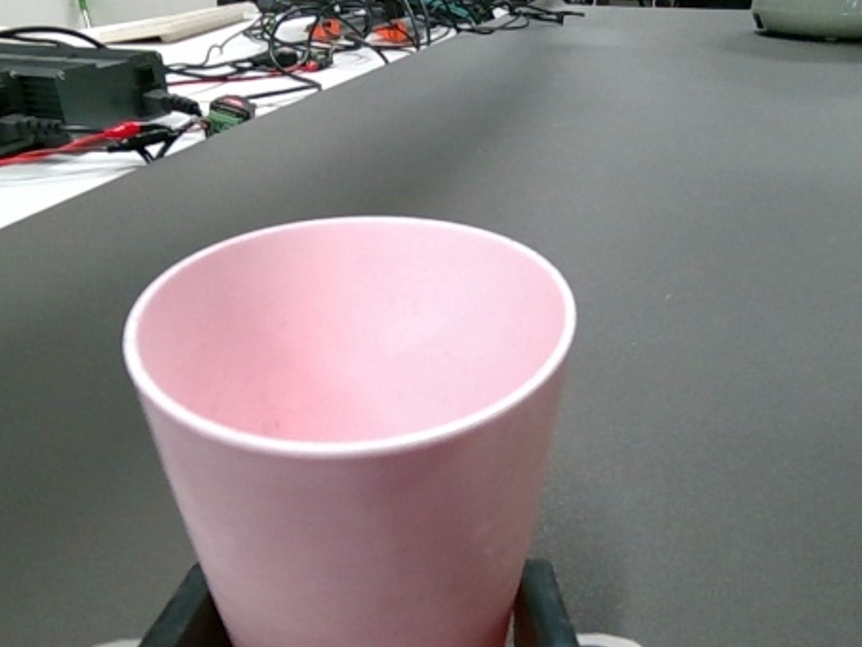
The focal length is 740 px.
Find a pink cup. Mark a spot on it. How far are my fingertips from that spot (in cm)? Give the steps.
Where the fingertips would meet: at (374, 629), depth ~ 16.4 cm
Pink cup: at (349, 379), depth ~ 15.7 cm
Forward = object depth - fingertip depth = 15.7 - 16.4 = -0.7 cm
Right of the fingertips ~ -0.5 cm
Down from the fingertips ~ -5.6 cm
Distance = sqrt(forward**2 + right**2 + down**2) = sqrt((-0.7)**2 + (-0.5)**2 + (-5.6)**2) = 5.7 cm
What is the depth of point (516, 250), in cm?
13.2
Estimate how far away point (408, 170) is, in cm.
47.9
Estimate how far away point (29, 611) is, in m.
0.167
